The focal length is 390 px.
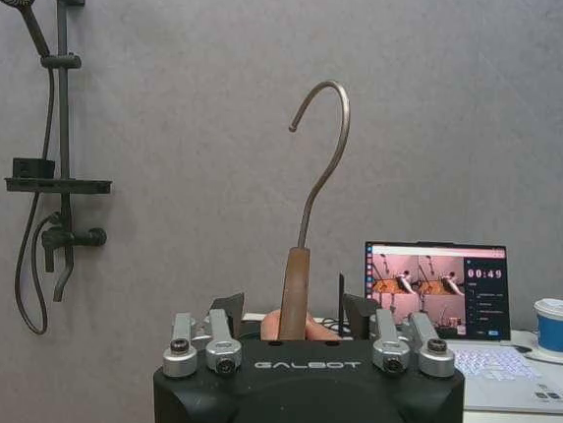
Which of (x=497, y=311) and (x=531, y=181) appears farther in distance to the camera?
(x=531, y=181)

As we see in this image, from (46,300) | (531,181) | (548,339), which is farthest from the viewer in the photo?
(46,300)

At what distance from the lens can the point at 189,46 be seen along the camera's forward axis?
45.40 inches

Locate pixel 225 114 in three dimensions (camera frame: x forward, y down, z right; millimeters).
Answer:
(1159, -291, -168)

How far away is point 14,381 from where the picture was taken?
1316mm

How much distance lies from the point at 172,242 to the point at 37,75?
68.4 centimetres

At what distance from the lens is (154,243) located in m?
1.219

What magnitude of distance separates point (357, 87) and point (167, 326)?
0.946 metres

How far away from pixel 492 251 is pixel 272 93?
73.1 centimetres

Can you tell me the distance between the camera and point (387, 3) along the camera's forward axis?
3.552ft

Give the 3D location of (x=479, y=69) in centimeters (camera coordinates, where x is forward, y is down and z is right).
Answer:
(107.2, -39.3, 54.9)

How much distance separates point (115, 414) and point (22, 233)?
2.262 ft

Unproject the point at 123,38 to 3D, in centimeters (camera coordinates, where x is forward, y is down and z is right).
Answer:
(117.3, -52.9, -48.4)

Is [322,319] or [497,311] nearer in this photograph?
[497,311]

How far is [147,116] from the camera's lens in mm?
1185

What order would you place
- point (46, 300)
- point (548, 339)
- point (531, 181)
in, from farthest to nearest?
point (46, 300), point (531, 181), point (548, 339)

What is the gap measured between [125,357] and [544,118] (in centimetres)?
146.3

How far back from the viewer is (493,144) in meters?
1.085

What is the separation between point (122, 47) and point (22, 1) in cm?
26.3

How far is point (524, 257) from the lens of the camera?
1.104 meters

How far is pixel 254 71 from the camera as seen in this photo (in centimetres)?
113.9

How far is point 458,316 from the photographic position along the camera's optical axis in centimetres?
93.3

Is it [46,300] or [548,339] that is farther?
[46,300]
